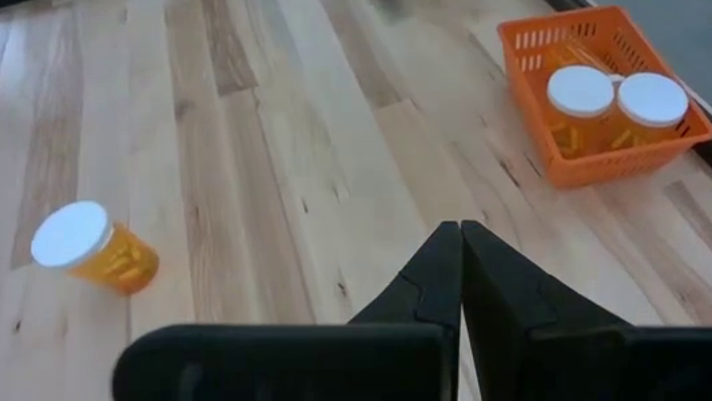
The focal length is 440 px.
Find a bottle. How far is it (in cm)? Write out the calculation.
Location: (581, 92)
Edges: (556, 112), (609, 112)
Span in the image = 609 - 556 = 53 px
True span ≈ 3.7 cm
Distance = focal length * true span / span in the image = 440 * 3.7 / 53 = 30.7 cm
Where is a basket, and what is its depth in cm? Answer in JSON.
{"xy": [599, 28], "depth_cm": 38.4}
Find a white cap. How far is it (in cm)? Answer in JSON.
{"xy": [74, 233], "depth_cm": 27.0}
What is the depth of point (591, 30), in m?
0.385
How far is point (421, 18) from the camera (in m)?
0.471
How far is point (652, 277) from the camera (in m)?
0.295
